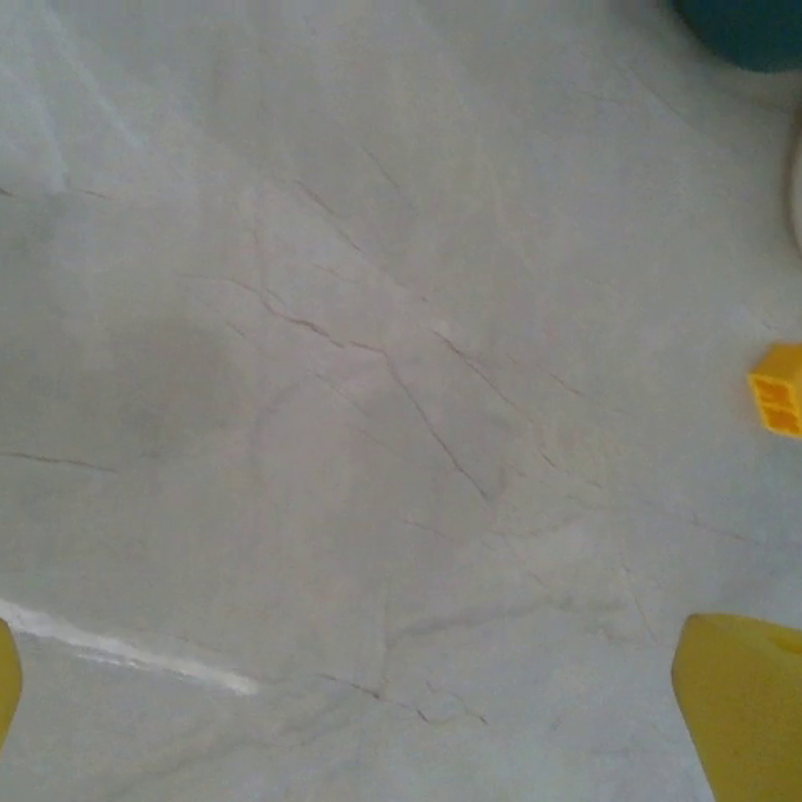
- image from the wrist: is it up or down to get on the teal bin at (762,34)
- Up, in its own frame.
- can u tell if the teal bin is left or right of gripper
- Pretty sure it's right.
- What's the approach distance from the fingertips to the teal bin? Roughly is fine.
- Estimated 13 cm.
